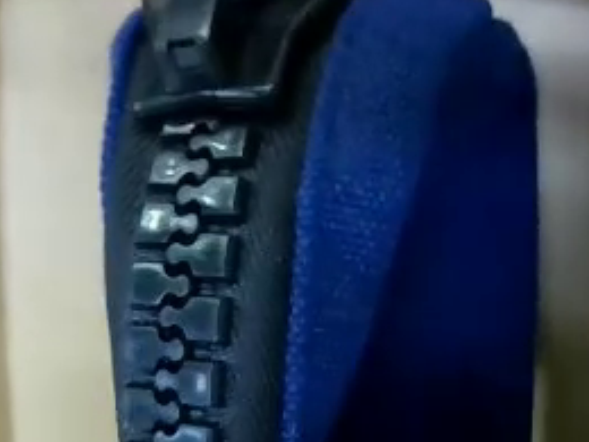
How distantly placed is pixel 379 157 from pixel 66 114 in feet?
0.482

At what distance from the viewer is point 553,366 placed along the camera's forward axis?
20.5 cm

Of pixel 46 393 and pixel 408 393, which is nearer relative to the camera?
pixel 408 393

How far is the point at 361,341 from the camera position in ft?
0.331

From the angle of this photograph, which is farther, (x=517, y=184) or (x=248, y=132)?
(x=517, y=184)

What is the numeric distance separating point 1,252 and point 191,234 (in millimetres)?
159

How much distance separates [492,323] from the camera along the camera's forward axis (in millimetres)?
147

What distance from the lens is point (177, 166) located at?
99 millimetres

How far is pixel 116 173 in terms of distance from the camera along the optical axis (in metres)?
0.105

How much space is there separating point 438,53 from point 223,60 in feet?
0.103

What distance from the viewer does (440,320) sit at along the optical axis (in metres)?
0.133

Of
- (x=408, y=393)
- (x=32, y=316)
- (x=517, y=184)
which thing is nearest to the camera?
(x=408, y=393)

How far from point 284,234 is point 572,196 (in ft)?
0.408

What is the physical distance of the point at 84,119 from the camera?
0.742 feet

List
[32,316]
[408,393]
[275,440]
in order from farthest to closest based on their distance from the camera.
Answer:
[32,316]
[408,393]
[275,440]

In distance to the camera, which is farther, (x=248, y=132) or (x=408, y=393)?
(x=408, y=393)

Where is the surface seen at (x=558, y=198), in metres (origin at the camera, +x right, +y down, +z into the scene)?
(0.066, -0.007, 0.200)

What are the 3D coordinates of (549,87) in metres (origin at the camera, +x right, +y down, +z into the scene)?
(0.063, -0.034, 0.197)

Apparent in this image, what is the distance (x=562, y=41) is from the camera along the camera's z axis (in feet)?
0.638

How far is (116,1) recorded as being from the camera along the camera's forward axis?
0.719ft

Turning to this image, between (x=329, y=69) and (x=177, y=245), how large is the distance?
0.029m

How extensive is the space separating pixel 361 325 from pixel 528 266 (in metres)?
0.068

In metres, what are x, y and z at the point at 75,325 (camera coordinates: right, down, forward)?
(-0.064, 0.030, 0.236)
